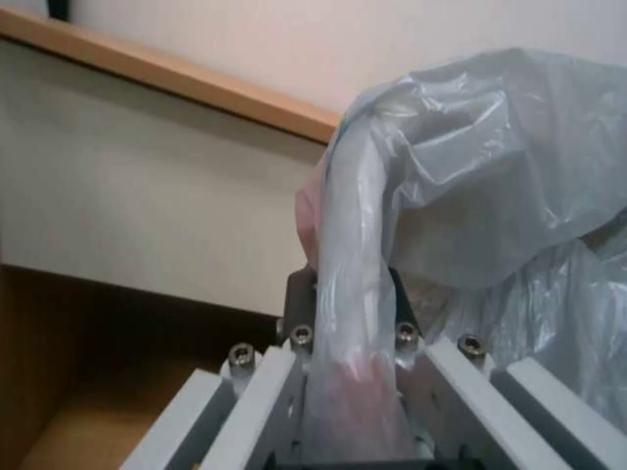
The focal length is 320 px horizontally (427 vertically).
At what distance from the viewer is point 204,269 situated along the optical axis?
0.319 metres

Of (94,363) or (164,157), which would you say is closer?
(164,157)

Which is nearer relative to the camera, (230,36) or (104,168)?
(104,168)

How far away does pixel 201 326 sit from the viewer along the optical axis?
2.122 feet

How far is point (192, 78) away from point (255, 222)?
0.363 feet

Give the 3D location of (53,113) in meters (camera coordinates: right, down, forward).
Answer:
(-0.217, -0.080, 0.263)

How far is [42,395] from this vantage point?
402 mm

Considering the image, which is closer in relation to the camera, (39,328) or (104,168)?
(104,168)

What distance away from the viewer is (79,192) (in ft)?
0.930

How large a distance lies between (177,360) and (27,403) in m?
0.218

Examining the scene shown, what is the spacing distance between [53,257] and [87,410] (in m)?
0.246

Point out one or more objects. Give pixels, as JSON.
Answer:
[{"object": "bag", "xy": [471, 171]}]

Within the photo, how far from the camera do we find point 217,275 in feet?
1.055

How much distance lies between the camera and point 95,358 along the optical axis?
20.56 inches

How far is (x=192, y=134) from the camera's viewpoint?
284 millimetres

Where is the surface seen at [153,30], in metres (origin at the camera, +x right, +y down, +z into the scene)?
(-0.218, -0.216, 0.432)

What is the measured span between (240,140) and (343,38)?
0.248 metres

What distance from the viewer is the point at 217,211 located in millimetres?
306
